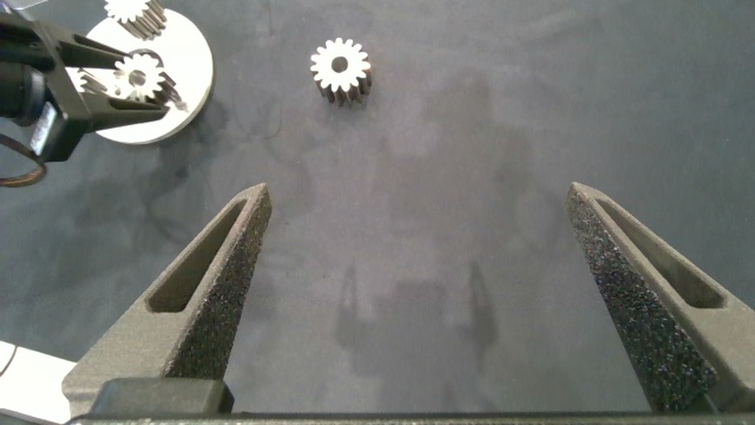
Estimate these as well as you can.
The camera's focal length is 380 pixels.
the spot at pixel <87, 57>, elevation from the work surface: 7.1 cm.
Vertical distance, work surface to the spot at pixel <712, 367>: 25.4 cm.
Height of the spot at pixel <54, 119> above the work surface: 11.2 cm.
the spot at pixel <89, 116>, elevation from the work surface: 10.3 cm.
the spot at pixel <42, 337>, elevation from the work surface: 0.0 cm.
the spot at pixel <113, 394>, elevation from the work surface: 26.7 cm.
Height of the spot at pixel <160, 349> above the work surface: 26.0 cm.
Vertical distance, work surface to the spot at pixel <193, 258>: 24.1 cm.
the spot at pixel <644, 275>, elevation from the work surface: 23.9 cm.
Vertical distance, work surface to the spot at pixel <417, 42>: 0.0 cm.
